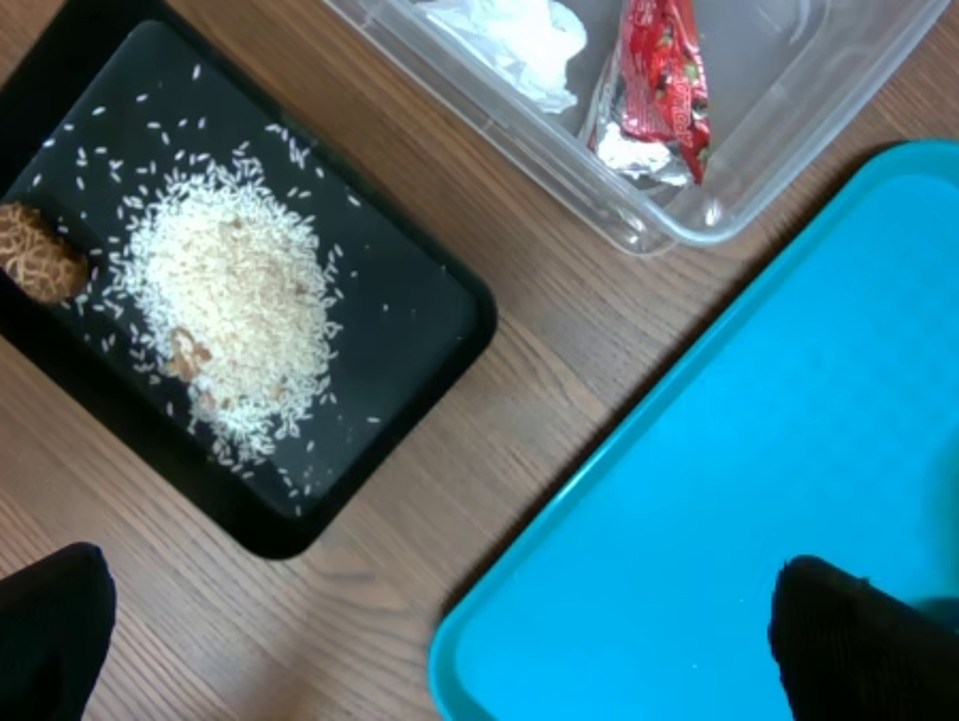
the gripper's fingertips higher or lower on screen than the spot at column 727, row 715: Higher.
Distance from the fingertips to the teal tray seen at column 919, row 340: 38 cm.
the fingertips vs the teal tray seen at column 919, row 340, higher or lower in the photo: Lower.
